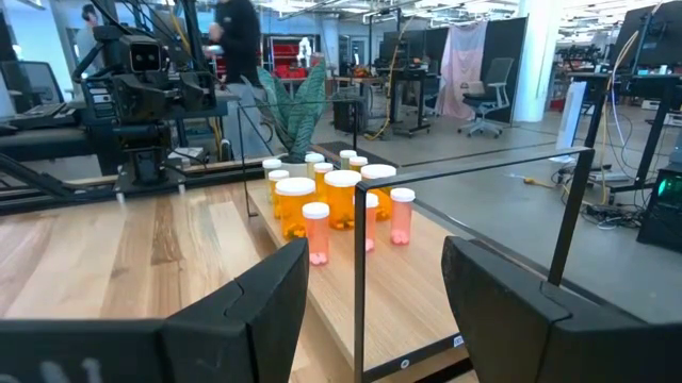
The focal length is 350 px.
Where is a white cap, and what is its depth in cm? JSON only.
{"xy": [299, 185], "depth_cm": 39.2}
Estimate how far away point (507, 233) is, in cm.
213.7
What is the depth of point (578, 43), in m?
4.754
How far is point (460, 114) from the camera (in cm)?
528.4
